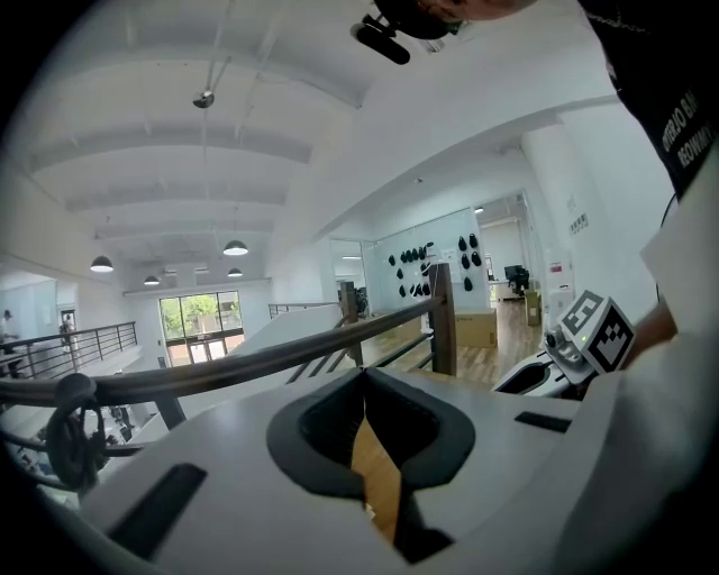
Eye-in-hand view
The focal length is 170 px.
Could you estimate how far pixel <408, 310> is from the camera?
0.91 m or so.
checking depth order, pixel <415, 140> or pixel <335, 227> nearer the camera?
Pixel <415, 140>, I think.
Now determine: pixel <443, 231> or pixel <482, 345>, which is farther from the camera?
Pixel <443, 231>, I'd say.
